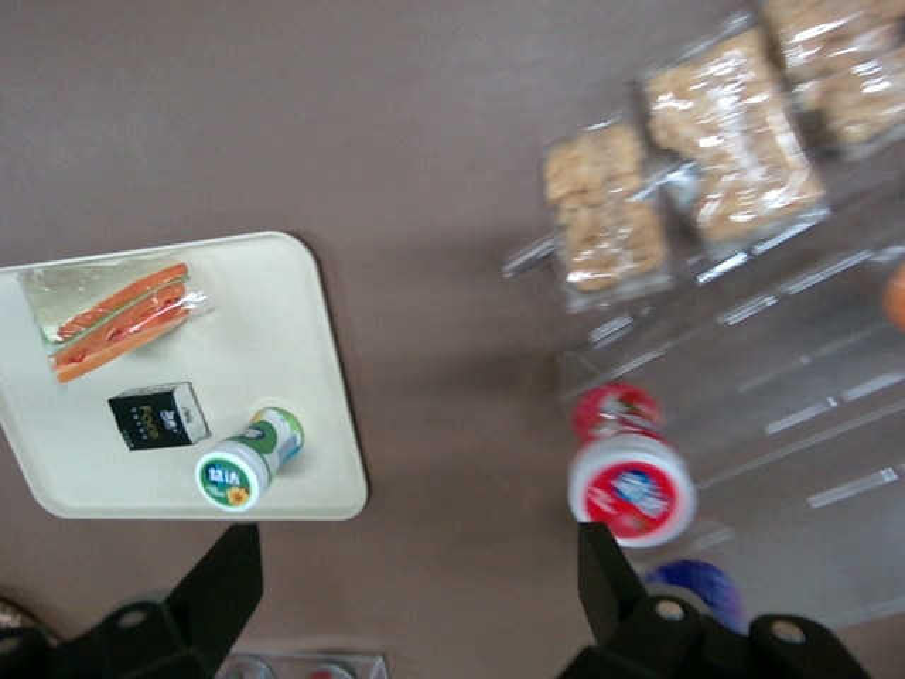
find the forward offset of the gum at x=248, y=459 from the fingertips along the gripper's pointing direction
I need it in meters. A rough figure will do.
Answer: Close to 0.24 m.
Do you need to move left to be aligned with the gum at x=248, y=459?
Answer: yes
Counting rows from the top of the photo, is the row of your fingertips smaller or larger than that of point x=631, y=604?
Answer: The row number is smaller for the fingertips.
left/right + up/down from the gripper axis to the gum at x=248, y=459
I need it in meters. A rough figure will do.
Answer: It's 0.15 m to the left and 0.07 m down in the gripper's frame.
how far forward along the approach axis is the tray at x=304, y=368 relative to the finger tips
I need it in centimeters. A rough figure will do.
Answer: 31 cm in the pointing direction.
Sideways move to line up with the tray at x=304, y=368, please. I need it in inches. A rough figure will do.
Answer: About 5 in to the left, I think.
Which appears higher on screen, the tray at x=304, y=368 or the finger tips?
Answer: The tray at x=304, y=368 is higher in the frame.
